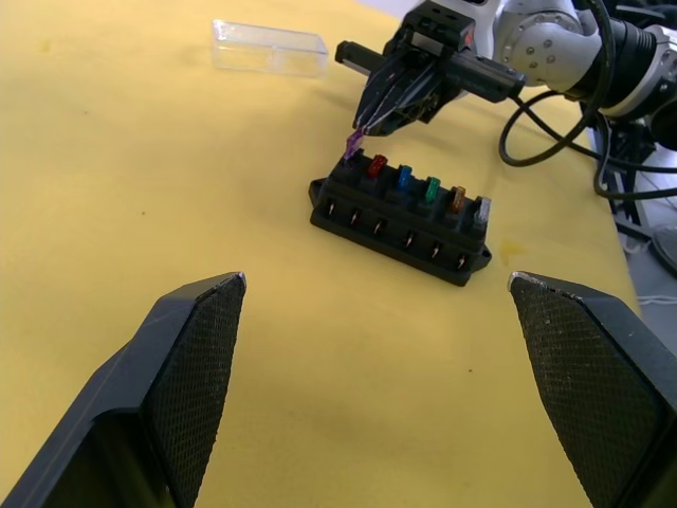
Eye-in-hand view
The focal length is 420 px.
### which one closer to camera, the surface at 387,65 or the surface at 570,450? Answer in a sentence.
The surface at 570,450 is closest.

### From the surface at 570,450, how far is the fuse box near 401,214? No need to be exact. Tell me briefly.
Estimated: 16 centimetres.

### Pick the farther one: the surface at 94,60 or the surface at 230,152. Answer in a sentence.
The surface at 94,60 is the farther one.

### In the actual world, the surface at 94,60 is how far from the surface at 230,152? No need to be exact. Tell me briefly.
About 15 centimetres.

